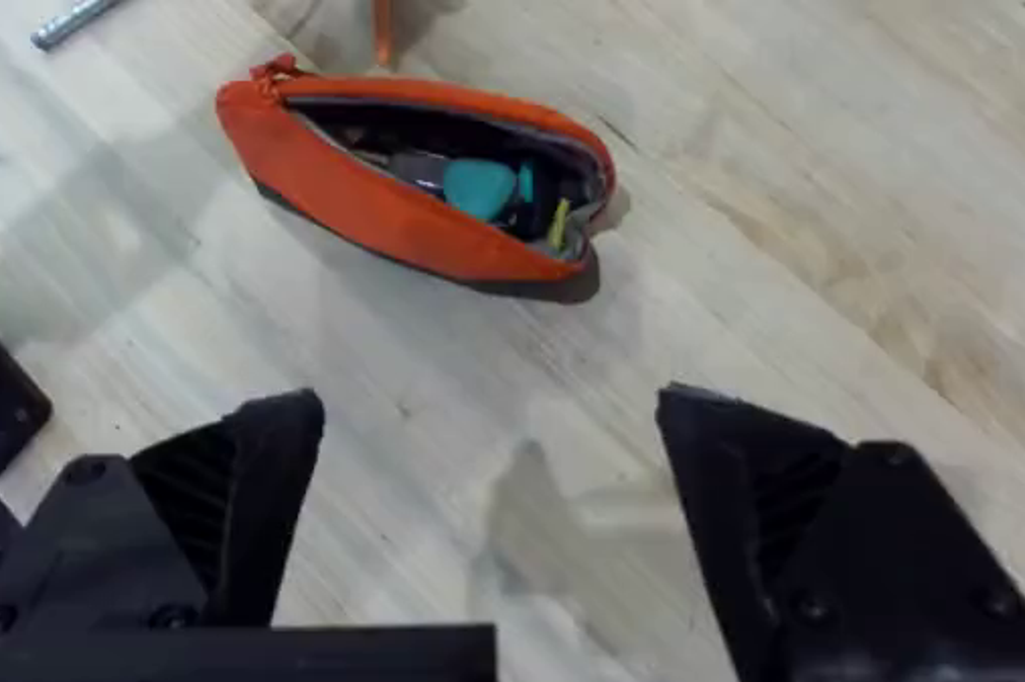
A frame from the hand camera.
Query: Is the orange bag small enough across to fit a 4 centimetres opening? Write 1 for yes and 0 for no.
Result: 0
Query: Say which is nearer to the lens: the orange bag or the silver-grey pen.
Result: the orange bag
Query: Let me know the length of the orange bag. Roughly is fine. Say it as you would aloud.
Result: twenty-two centimetres
